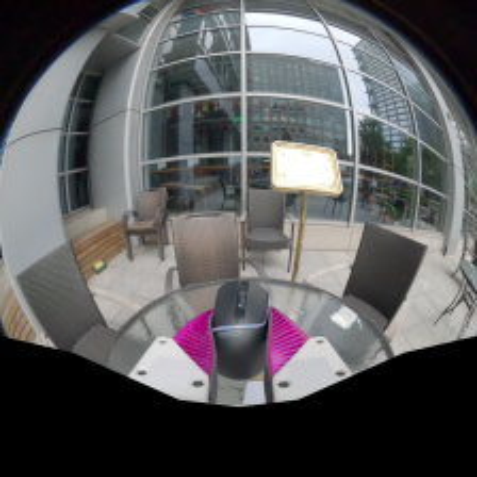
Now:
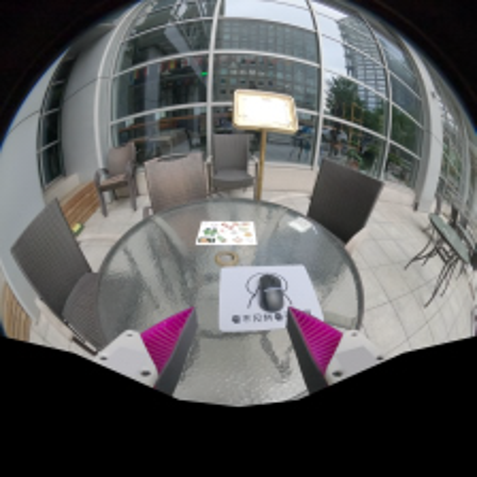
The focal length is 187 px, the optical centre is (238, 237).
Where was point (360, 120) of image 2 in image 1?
[392, 166]
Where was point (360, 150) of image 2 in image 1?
[392, 198]
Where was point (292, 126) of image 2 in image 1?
[335, 187]
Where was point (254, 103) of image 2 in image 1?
[294, 158]
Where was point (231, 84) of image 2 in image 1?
[264, 131]
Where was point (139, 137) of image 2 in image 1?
[172, 182]
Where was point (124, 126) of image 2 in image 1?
[156, 169]
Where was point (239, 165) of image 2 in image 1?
[275, 223]
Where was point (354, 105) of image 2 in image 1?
[385, 149]
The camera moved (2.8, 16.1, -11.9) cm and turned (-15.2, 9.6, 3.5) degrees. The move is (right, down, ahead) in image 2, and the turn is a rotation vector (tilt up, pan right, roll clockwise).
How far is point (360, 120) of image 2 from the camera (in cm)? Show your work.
In image 1: (392, 166)
Lens distortion: too large to triangulate
Estimated depth ≈ 232.6 cm
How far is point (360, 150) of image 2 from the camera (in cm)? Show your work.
In image 1: (392, 198)
Lens distortion: too large to triangulate
Estimated depth ≈ 271.0 cm
